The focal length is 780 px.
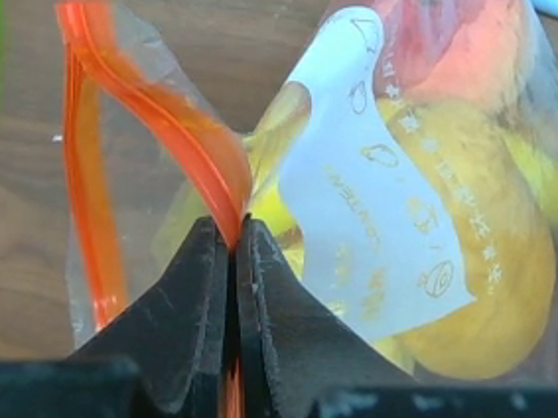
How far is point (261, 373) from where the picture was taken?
0.081 metres

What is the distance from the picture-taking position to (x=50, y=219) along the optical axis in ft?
1.431

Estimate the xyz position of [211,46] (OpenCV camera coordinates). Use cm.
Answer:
(-3.5, -8.6, 40.2)

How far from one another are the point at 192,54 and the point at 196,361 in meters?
0.339

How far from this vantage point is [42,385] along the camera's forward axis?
0.110 feet

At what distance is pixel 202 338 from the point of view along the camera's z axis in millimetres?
89

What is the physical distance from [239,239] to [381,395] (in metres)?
0.099

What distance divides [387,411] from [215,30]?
382mm

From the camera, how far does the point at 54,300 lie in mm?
441

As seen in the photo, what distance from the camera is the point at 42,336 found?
1.462 feet

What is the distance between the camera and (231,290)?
4.35 inches

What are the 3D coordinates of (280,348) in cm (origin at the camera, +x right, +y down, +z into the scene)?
(0.0, 1.5, 8.7)

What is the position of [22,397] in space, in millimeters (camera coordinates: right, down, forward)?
(-11, 8, 33)

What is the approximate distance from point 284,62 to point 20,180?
0.553 ft

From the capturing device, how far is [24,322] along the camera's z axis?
448mm

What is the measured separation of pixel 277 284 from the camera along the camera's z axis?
4.28 inches
